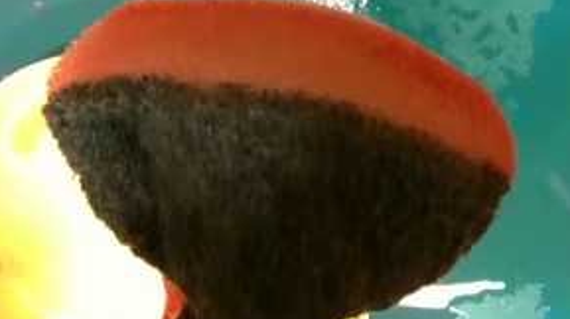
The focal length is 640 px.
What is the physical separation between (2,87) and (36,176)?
0.044 metres

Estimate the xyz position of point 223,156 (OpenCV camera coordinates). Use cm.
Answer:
(-0.7, 0.0, 6.9)

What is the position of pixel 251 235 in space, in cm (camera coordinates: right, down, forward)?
(-0.4, 0.8, 7.1)

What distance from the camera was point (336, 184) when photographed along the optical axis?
69 mm

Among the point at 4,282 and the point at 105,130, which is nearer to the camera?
the point at 105,130

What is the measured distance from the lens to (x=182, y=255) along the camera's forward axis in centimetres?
7.4

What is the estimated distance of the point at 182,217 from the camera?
0.236 ft

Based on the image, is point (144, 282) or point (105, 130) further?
point (144, 282)

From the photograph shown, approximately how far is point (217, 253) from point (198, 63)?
21mm

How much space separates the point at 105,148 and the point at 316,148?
2.4 centimetres

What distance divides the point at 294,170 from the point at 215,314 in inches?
0.78

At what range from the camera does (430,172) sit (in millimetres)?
70

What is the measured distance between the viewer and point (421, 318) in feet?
0.876

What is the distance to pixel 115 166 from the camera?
0.072 m

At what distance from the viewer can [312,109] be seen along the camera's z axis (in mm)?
67

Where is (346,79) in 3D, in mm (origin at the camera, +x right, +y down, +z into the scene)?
(6, -9, 68)

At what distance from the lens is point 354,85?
0.224ft

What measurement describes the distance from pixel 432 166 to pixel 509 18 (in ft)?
0.528

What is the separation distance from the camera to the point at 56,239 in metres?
0.288
